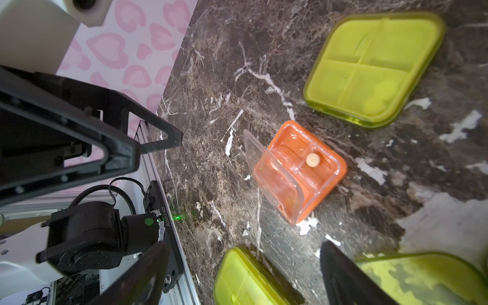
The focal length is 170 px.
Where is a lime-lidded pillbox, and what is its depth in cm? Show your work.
Location: (378, 51)
Opposite edges: (327, 38), (417, 83)
Span in pixels = sqrt((417 - 327)**2 + (83 - 38)**2) = 101 px
Physical span ~ 7.1 cm
Distance = focal length * physical span / span in pixels = 170 * 7.1 / 101 = 12.0 cm
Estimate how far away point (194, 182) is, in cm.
28.9
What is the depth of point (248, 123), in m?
0.219
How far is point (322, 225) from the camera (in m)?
0.147
